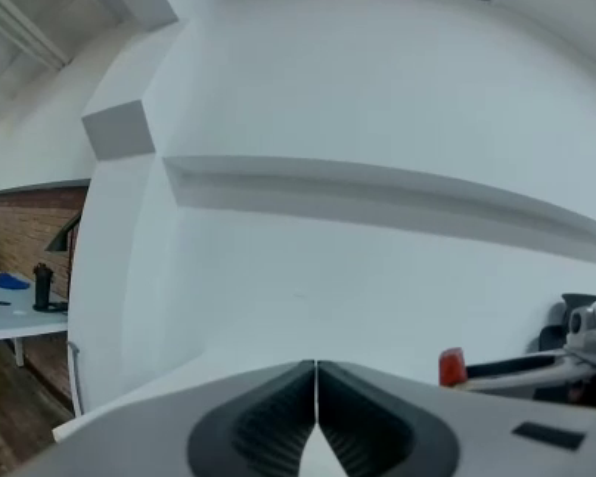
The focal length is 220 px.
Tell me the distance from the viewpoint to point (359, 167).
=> Looks like 0.688 m.
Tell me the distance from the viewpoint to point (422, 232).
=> Looks like 0.741 m.
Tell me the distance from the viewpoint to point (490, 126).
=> Looks like 0.611 m.
